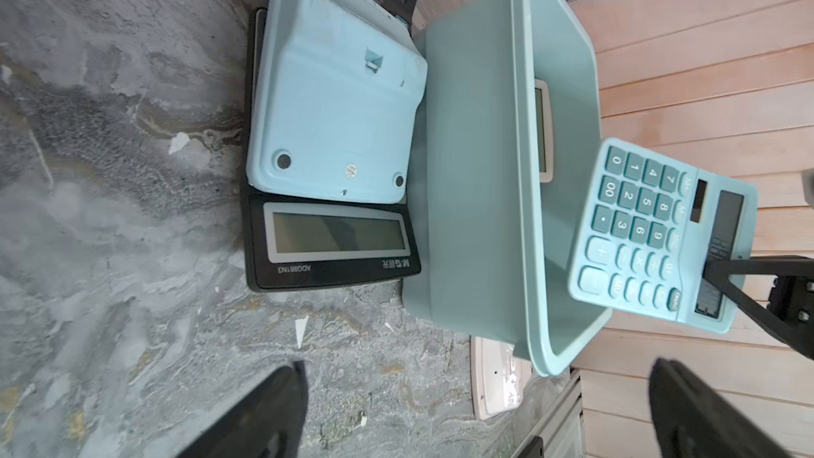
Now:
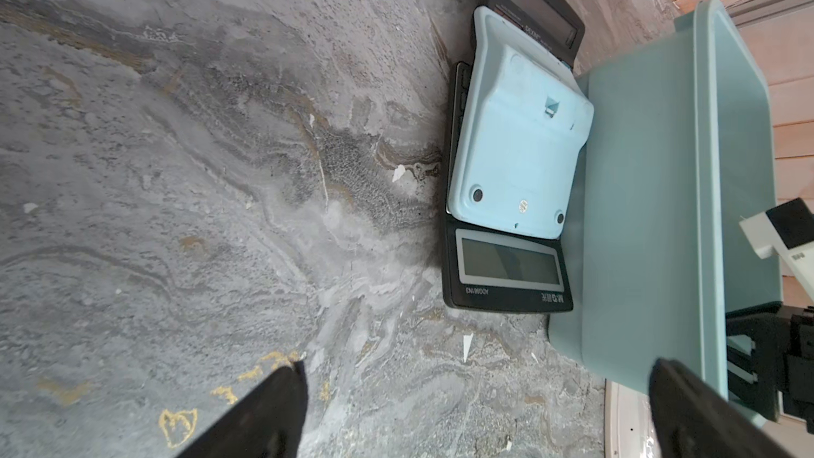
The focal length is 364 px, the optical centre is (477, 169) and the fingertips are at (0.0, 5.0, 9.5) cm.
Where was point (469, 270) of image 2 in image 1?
[283, 247]
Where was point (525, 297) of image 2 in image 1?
[362, 267]
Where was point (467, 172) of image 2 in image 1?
[266, 135]
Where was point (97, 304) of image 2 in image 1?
out of view
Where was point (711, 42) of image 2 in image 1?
out of view
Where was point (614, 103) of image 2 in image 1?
[448, 59]
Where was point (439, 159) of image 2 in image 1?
[241, 125]
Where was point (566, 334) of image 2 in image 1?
[419, 297]
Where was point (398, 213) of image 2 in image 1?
[183, 191]
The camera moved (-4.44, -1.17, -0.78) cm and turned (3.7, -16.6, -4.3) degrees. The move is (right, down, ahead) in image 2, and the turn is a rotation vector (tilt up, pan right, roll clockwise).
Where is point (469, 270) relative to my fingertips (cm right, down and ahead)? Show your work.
In image 1: (283, 247)
Lens distortion: small
Without the rotation = (283, 247) rotated by (-3.7, 16.6, 4.3) degrees = (396, 253)
Shift in x = 396 - 469 = -73 px
Pixels from centre = 396 - 477 = -81 px
Depth = (focal length * move right - pixels from centre * move ahead) / shift = (364 * (-4.44) - (-81) * (-0.78)) / (-73) = (-1616.16 - 63.18) / (-73) = -1679.34 / (-73) = 23.0 cm
Right of the camera ~ -0.5 cm
Down from the camera ~ 6.0 cm
From the fingertips = (right, down, depth) - fingertips = (-0.5, 6.0, 23.0) - (0.0, 5.0, 9.5) = (-0.5, 1.0, 13.5) cm
If I closed now, would that point be between the fingertips? no
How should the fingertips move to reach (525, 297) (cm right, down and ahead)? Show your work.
In image 1: (362, 267)
Lens distortion: small
Without the rotation = (362, 267) rotated by (-3.7, 16.6, 4.3) degrees = (462, 282)
Shift in x = 462 - 525 = -63 px
Pixels from centre = 462 - 477 = -15 px
Depth = (focal length * move right - pixels from centre * move ahead) / shift = (364 * (-4.44) - (-15) * (-0.78)) / (-63) = (-1616.16 - 11.7) / (-63) = -1627.86 / (-63) = 25.8 cm
Right of the camera ~ 3.4 cm
Down from the camera ~ 8.5 cm
From the fingertips = (right, down, depth) - fingertips = (3.4, 8.5, 25.8) - (0.0, 5.0, 9.5) = (3.4, 3.5, 16.3) cm
If I closed now, would that point be between the fingertips? no
